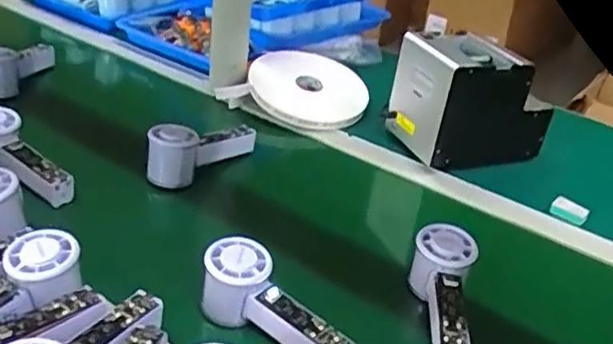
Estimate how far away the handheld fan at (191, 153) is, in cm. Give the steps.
Edge pixels: (147, 149), (253, 150)
Real span ~ 12.6 cm
Apparent span = sqrt((253 - 147)**2 + (150 - 149)**2) = 106 px
Focal length ~ 640 px
Distance from the camera = focal length * real span / apparent span = 640 * 12.6 / 106 = 76.1 cm
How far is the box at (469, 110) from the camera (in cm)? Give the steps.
Edge pixels: (387, 109), (552, 109)
Real span ~ 22.2 cm
Apparent span = 552 - 387 = 165 px
Distance from the camera = focal length * real span / apparent span = 640 * 22.2 / 165 = 86.1 cm
